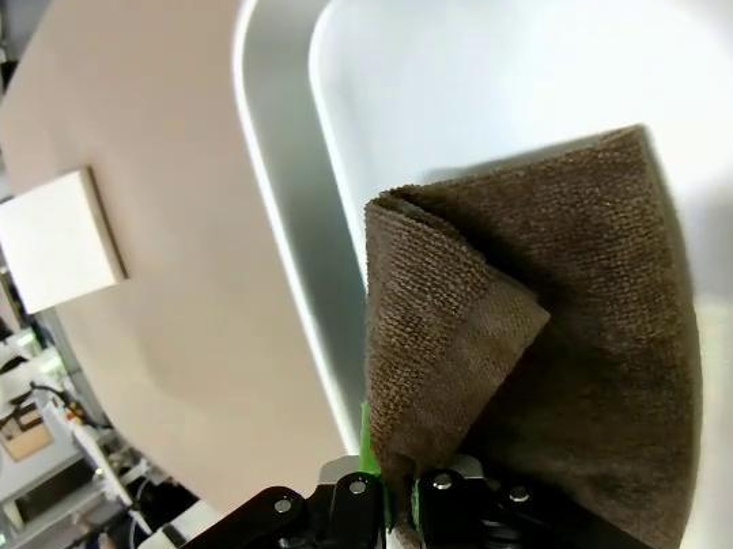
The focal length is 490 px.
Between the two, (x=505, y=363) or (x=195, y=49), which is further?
(x=195, y=49)

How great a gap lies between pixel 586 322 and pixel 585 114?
5.6cm

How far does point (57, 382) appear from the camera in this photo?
1.876 metres

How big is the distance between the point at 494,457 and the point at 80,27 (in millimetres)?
388

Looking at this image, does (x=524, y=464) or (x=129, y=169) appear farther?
(x=129, y=169)

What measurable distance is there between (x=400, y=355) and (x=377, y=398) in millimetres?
12

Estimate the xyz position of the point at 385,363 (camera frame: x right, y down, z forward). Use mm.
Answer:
(4, 21, 115)

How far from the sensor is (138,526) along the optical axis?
2.086 m

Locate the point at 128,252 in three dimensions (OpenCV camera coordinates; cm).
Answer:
(-19.8, -1.9, 38.1)

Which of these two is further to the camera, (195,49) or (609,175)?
(195,49)

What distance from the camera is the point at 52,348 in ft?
6.250

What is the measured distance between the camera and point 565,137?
0.127 m

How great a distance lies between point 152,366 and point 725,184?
485mm

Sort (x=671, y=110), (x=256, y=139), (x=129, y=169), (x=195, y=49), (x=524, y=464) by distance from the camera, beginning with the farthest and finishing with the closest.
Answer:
(x=129, y=169) > (x=195, y=49) > (x=256, y=139) > (x=524, y=464) > (x=671, y=110)

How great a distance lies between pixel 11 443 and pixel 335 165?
3249mm

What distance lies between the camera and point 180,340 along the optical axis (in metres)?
0.376

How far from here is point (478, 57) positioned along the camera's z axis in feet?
0.438

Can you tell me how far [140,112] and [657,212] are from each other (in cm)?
28.6

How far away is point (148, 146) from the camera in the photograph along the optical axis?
287 millimetres

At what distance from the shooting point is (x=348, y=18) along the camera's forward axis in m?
0.153

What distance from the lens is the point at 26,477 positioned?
11.050 feet

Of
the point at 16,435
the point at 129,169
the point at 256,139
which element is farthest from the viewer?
the point at 16,435

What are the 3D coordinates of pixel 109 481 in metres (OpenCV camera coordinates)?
(-1.306, 1.038, 2.124)
